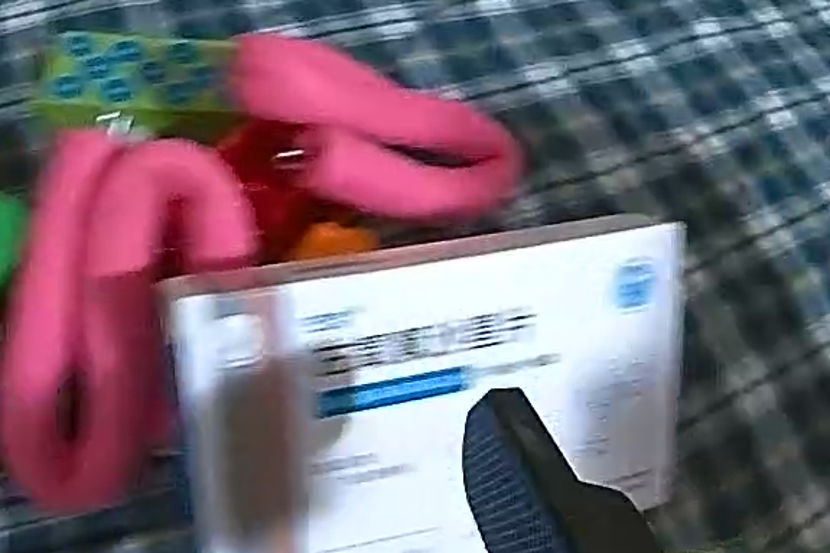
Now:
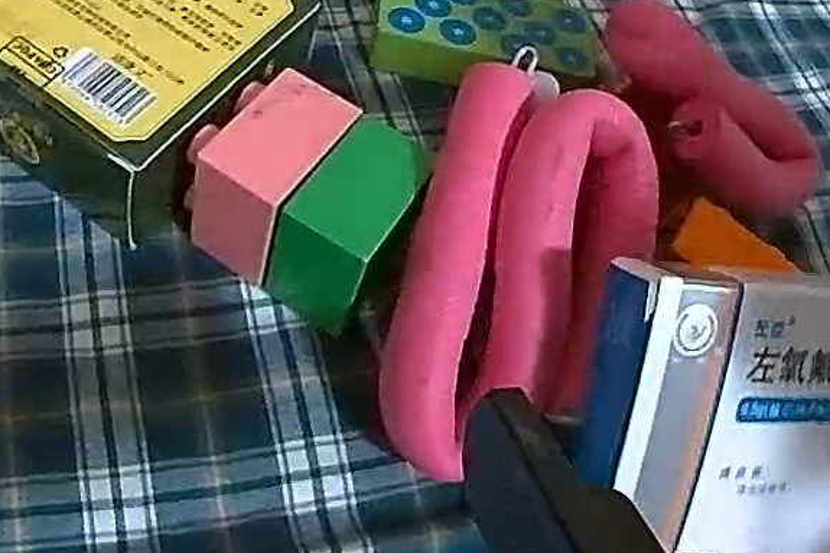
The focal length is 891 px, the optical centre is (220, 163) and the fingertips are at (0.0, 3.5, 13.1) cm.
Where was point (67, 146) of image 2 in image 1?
out of view
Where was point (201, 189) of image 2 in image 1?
out of view
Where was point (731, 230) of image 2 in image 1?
[350, 242]
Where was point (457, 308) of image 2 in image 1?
[43, 354]
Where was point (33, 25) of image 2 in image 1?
out of view
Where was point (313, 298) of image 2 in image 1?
out of view
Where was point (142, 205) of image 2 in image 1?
out of view
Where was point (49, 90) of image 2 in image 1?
out of view
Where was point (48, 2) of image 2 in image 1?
out of view
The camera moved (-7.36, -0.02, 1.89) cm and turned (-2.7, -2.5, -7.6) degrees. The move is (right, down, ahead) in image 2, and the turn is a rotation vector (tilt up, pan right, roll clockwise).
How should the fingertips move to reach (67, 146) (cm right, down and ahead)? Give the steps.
Same point in image 1: out of view, so can't triangulate
Depth by eye ≈ 17.8 cm
Right of the camera = (x - centre x) · depth / focal length = (67 - 220) · 17.8 / 891 = -3.1 cm
Down from the camera = (y - centre y) · depth / focal length = (146 - 163) · 17.8 / 891 = -0.3 cm
Offset = (right, down, depth) - fingertips = (-3.1, -0.3, 17.8) - (0.0, 3.5, 13.1) = (-3.1, -3.8, 4.7) cm
Between the fingers? no
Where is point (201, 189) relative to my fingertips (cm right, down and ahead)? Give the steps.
Same point in image 1: out of view, so can't triangulate
Depth by eye ≈ 17.4 cm
Right of the camera = (x - centre x) · depth / focal length = (201 - 220) · 17.4 / 891 = -0.4 cm
Down from the camera = (y - centre y) · depth / focal length = (189 - 163) · 17.4 / 891 = 0.5 cm
Offset = (right, down, depth) - fingertips = (-0.4, 0.5, 17.4) - (0.0, 3.5, 13.1) = (-0.4, -3.0, 4.3) cm
Between the fingers? no
